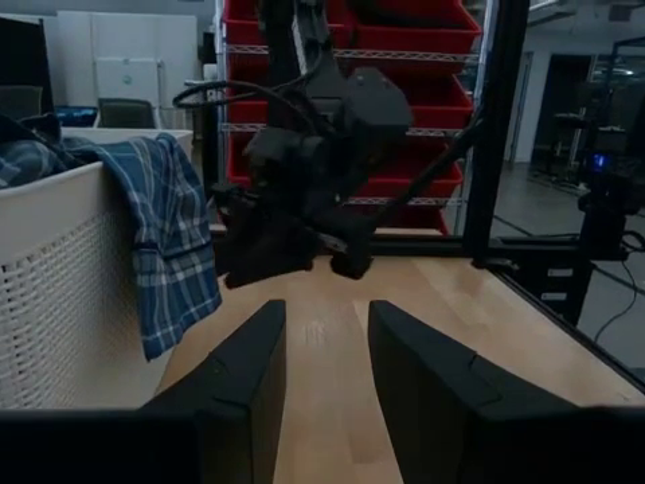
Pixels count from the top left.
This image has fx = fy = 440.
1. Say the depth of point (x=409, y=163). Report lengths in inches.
About 83 in.
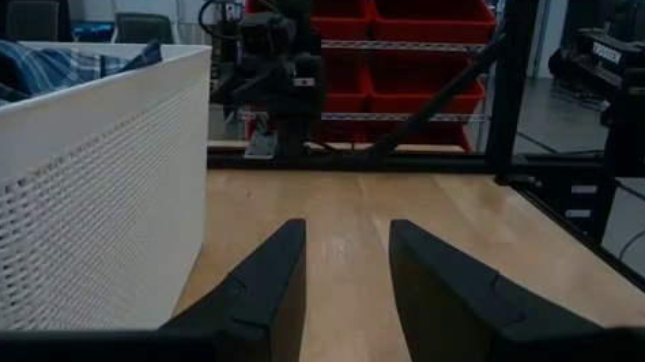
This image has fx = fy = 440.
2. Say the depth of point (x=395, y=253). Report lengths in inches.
About 4 in.
